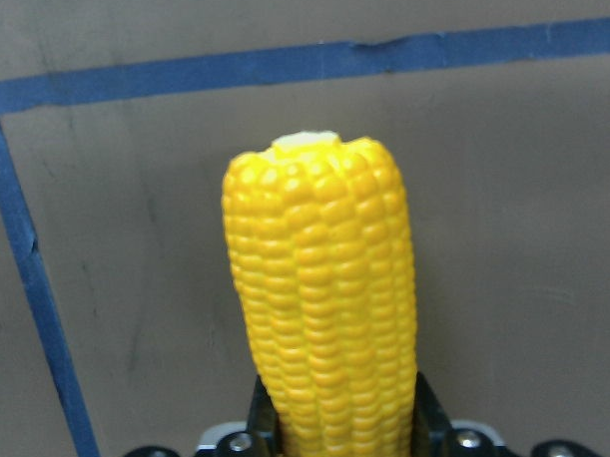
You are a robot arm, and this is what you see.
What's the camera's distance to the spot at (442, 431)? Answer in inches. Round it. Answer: Roughly 5 inches.
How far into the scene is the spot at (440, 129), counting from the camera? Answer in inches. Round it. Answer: 6 inches or so.
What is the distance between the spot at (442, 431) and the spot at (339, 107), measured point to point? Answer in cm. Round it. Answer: ~10 centimeters
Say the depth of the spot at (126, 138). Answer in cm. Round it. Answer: I'd estimate 15 centimeters.
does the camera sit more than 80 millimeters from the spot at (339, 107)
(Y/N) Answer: Y
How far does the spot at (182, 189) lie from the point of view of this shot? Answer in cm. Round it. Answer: Approximately 15 centimeters.
